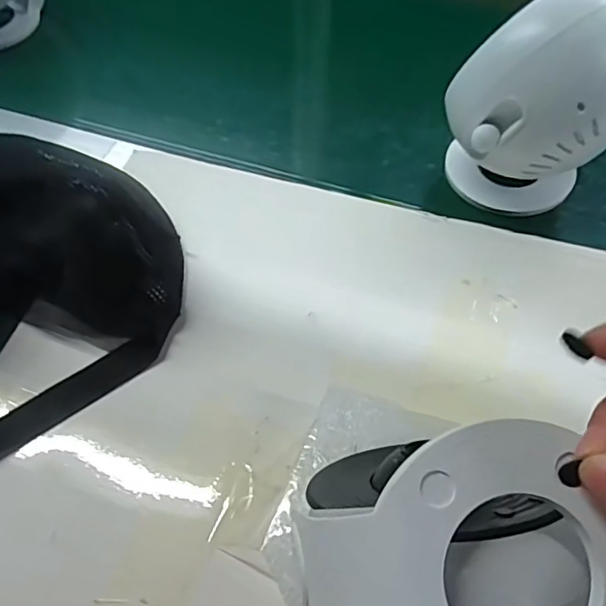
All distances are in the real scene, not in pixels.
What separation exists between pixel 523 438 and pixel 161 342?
0.802 feet

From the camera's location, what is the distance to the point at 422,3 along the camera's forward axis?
2.516 feet

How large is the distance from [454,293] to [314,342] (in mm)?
101

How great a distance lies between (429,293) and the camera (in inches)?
14.98

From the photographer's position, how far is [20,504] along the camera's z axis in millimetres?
290

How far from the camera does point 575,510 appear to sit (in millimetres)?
164

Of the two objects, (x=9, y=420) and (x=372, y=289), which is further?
(x=372, y=289)

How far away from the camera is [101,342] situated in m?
0.350

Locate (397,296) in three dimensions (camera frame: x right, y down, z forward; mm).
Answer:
(63, 0, 379)

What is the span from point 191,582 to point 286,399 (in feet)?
0.381

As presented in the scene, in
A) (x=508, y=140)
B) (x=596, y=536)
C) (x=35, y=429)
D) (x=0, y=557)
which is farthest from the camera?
(x=508, y=140)

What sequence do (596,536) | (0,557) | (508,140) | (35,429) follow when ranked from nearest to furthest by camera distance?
(596,536), (0,557), (35,429), (508,140)

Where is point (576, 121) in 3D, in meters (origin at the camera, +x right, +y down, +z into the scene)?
(0.156, -0.099, 0.344)

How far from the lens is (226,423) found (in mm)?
323

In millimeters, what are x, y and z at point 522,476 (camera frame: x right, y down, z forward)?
(67, 54, 165)

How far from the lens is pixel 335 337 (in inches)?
14.01

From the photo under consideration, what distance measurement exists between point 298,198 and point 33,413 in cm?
24.1

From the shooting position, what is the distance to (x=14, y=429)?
1.043 ft

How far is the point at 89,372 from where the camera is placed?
33.9 centimetres

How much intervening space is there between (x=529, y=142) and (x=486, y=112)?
32 millimetres

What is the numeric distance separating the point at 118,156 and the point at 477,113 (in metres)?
0.268

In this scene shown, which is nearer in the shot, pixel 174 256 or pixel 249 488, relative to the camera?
pixel 249 488

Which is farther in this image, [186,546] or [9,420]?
[9,420]
